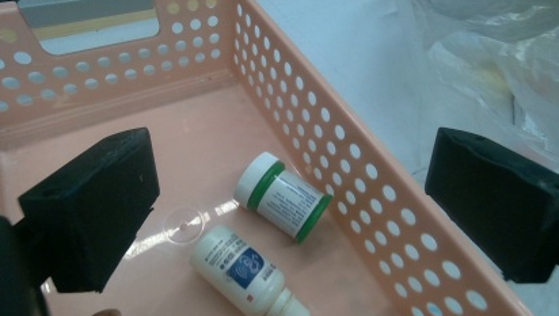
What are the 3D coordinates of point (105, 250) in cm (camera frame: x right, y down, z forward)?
(-3.8, 2.0, 6.4)

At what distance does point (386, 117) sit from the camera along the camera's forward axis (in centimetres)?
28.3

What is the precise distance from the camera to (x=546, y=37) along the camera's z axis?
392 mm

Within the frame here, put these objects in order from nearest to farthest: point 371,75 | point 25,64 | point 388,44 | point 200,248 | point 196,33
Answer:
point 200,248 < point 25,64 < point 196,33 < point 371,75 < point 388,44

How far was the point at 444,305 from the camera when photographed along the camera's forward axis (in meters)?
0.150

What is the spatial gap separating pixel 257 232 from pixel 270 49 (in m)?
0.130

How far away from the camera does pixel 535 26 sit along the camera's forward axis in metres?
0.401

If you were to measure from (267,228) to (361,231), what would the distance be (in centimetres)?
6.3

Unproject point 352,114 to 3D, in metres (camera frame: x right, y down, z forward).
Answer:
(0.041, -0.024, 0.166)

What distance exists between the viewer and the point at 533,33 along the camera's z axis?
1.289 feet

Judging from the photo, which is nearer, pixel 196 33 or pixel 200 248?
pixel 200 248

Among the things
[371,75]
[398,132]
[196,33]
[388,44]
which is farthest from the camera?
[388,44]

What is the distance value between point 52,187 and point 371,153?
0.457ft

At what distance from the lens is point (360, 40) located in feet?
1.125

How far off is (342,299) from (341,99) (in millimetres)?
125

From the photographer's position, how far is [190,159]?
0.229m

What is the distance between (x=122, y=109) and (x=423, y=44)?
334 mm

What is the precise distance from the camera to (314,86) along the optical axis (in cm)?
18.2

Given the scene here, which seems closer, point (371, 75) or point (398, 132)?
point (398, 132)

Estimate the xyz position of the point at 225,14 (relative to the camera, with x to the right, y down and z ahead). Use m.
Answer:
(-0.044, -0.117, 0.239)

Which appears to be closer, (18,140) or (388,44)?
(18,140)

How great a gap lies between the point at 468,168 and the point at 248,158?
177 millimetres

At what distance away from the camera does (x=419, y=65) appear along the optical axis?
0.328 m
